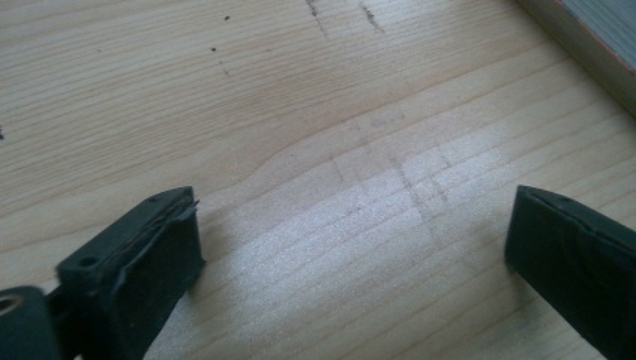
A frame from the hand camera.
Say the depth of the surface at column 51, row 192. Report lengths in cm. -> approx. 10.6 cm
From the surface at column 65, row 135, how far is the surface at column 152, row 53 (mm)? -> approx. 44 mm
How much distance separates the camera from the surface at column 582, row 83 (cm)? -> approx. 12.2 cm
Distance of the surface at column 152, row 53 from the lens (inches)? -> approx. 5.0 in
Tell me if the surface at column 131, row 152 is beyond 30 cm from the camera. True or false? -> false
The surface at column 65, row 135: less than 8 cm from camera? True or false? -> false
